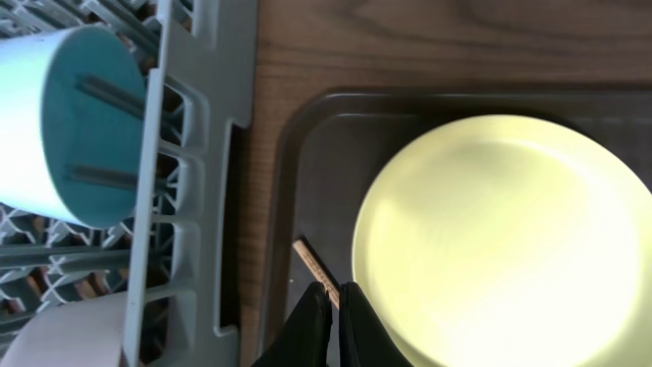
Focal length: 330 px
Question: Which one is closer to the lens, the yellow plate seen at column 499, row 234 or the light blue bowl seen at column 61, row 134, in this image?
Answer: the light blue bowl

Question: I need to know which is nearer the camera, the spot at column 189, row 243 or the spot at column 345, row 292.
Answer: the spot at column 345, row 292

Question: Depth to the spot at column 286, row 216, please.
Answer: 252 mm

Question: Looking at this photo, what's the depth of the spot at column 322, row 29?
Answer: 269 mm

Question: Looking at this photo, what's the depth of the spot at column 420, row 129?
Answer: 242 mm

